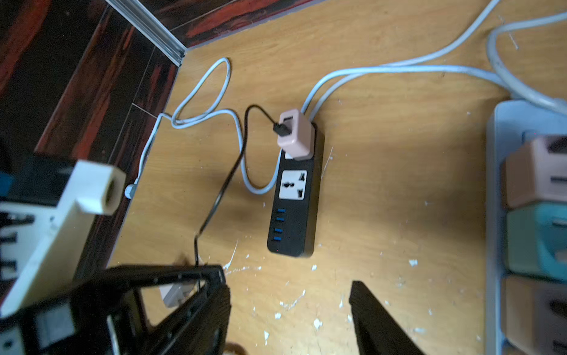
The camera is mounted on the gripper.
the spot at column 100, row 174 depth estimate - 0.14 meters
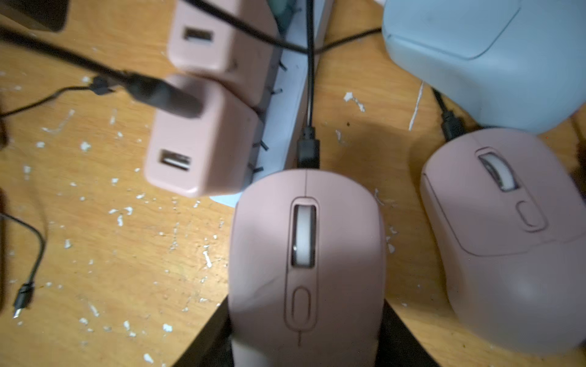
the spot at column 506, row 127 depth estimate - 0.11 meters
